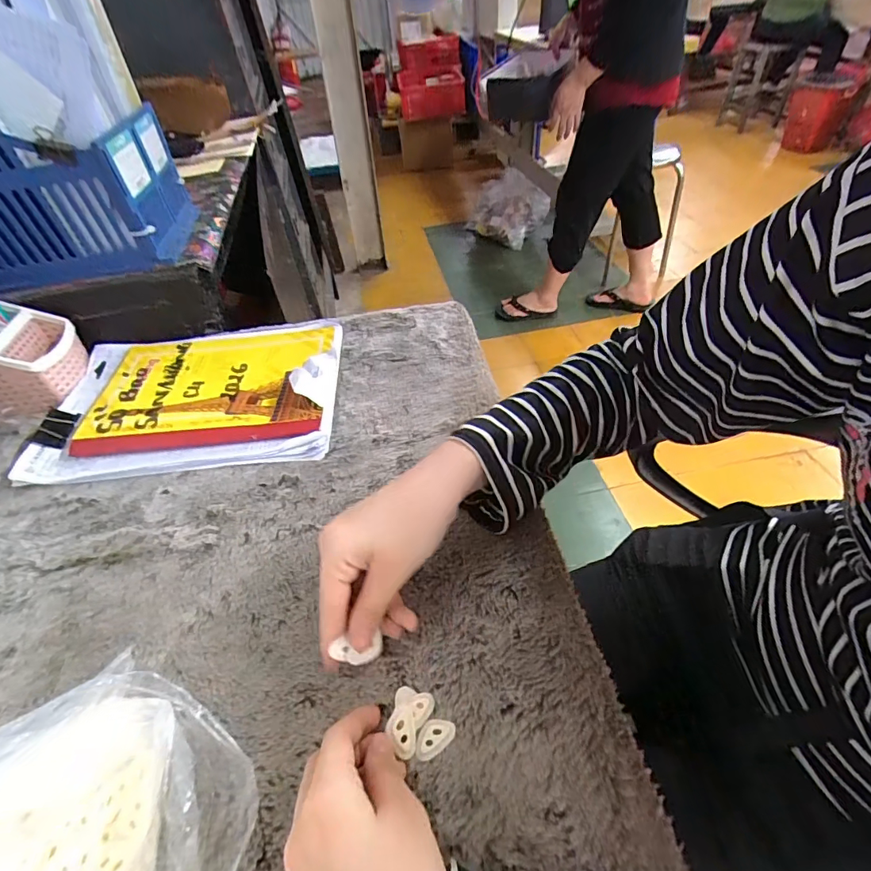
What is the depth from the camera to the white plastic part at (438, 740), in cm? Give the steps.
Edges: (451, 722), (417, 759)
Actual size parallel to the image plane ≈ 3.0 cm
Apparent size = √((451 − 417)² + (759 − 722)²) = 50 px
Focal length ≈ 470 px
Distance from the camera = focal length × actual size ÷ apparent size = 470 × 3.0 ÷ 50 = 28.2 cm
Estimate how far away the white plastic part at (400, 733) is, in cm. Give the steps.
Edges: (395, 707), (409, 760)
Actual size parallel to the image plane ≈ 3.2 cm
Apparent size = √((409 − 395)² + (760 − 707)²) = 55 px
Distance from the camera = focal length × actual size ÷ apparent size = 470 × 3.2 ÷ 55 = 27.3 cm
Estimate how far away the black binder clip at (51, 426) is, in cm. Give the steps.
Edges: (27, 440), (80, 416)
Actual size parallel to the image plane ≈ 6.0 cm
Apparent size = √((80 − 27)² + (440 − 416)²) = 58 px
Distance from the camera = focal length × actual size ÷ apparent size = 470 × 6.0 ÷ 58 = 48.6 cm
